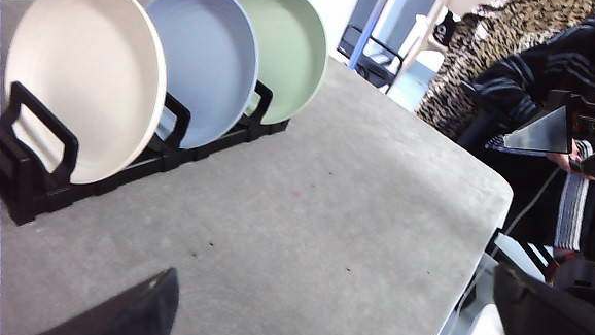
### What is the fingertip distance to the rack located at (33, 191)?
16.2 inches

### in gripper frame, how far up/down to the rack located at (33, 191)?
down 3.3 inches

